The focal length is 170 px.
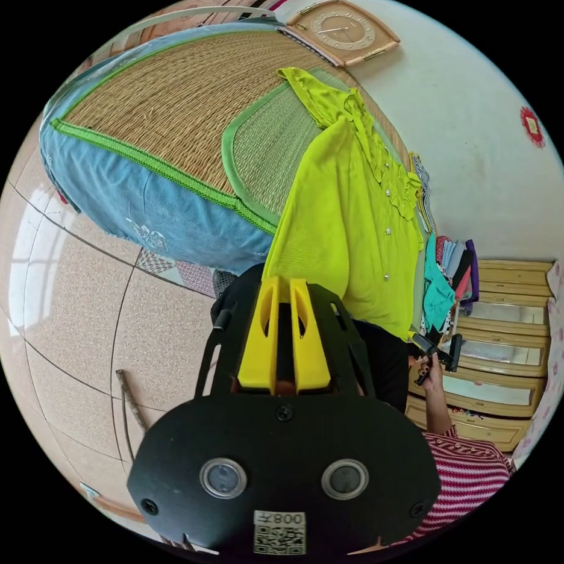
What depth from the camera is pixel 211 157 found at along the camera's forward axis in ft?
0.531

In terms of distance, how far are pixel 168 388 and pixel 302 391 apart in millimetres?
961

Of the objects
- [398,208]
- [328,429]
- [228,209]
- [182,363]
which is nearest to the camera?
[328,429]

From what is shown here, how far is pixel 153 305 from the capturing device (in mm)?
611

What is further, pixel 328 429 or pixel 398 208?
pixel 398 208

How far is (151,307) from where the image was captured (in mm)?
605

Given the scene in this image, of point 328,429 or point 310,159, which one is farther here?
point 310,159

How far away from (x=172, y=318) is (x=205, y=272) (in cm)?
26.7

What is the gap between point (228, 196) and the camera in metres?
0.175

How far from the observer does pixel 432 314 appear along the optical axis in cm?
78.5

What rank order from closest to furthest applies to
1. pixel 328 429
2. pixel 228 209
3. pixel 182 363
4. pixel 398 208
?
1. pixel 328 429
2. pixel 228 209
3. pixel 398 208
4. pixel 182 363

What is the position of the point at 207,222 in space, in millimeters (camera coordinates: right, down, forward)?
(-96, -77, 197)

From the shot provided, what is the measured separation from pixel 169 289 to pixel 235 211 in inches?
25.74

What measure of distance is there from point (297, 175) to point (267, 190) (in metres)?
0.061

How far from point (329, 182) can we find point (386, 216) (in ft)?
0.927

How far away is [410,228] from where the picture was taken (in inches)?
21.54

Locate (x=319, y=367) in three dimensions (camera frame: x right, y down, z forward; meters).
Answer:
(0.016, 0.036, 0.065)

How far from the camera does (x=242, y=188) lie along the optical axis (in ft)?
0.591

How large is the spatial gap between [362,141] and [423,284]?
2.735ft

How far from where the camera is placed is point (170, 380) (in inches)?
25.37

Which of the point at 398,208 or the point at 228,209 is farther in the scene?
the point at 398,208

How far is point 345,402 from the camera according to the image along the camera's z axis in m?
0.048

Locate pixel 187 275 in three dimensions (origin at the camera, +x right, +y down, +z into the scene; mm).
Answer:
(-427, -30, 689)
